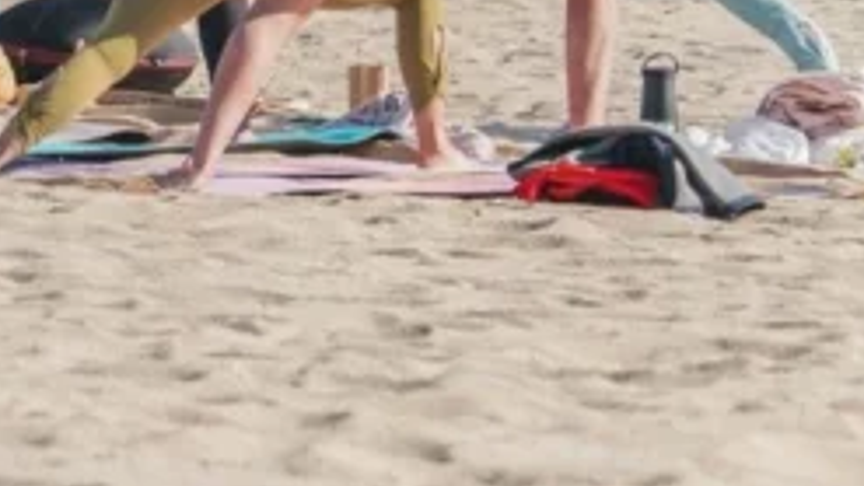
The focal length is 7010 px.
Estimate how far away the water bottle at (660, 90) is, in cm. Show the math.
Edge pixels: (658, 54), (658, 125)
Physical size ≈ 16.8 cm
Apparent size = 125 − 54 = 71 px
Distance = focal length × physical size ÷ apparent size = 7010 × 16.8 ÷ 71 = 1658.7 cm
